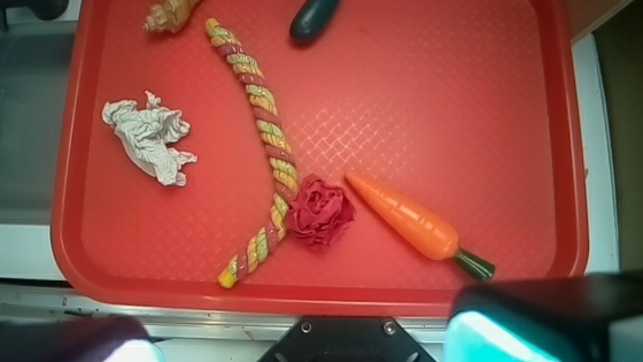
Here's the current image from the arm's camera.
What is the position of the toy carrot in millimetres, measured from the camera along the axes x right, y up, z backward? (72, -26, -261)
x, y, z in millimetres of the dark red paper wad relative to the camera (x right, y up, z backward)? (5, -14, -242)
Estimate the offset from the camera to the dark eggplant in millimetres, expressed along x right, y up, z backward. (7, 140, -283)
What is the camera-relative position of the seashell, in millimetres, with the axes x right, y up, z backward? (-100, 140, -282)
